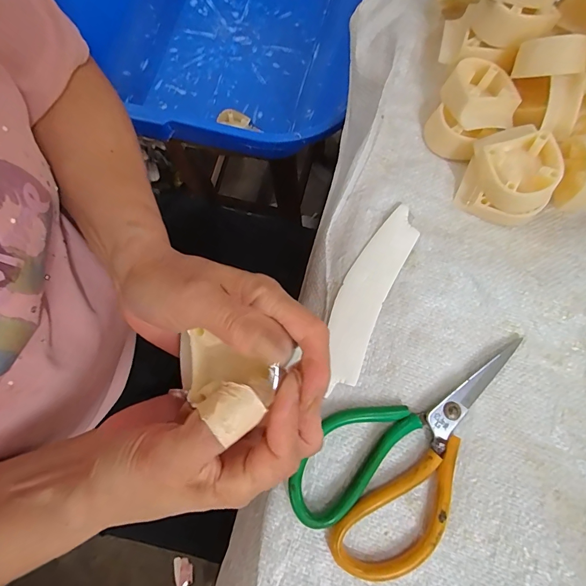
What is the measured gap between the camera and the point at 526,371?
27.1 cm

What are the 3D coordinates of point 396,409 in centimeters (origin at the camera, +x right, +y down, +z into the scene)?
(7.3, 8.2, 25.5)

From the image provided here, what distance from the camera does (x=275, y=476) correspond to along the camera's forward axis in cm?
16.7

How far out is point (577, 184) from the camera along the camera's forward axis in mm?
265

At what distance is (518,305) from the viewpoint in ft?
0.901

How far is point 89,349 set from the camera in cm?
25.2

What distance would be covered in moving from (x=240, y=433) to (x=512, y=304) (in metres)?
0.227

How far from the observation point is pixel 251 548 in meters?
0.251

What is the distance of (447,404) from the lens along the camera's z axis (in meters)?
0.254

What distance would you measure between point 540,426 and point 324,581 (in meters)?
0.183

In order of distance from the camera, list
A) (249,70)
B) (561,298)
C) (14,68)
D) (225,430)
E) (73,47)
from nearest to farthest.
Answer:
(225,430), (14,68), (73,47), (561,298), (249,70)

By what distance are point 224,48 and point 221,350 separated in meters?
0.657

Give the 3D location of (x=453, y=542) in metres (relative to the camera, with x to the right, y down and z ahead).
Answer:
(0.106, 0.166, 0.242)

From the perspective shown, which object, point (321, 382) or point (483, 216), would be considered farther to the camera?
point (483, 216)

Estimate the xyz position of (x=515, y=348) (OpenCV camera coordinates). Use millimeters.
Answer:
(167, 42, 274)

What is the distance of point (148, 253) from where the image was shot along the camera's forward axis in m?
0.200

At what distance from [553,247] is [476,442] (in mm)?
162

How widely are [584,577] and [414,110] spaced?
35.7 centimetres

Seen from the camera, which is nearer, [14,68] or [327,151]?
[14,68]

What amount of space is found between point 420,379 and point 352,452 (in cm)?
7.1

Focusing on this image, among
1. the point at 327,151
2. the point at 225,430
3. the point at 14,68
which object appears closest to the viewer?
the point at 225,430

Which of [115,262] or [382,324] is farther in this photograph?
[382,324]

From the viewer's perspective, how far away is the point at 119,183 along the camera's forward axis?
0.721 ft
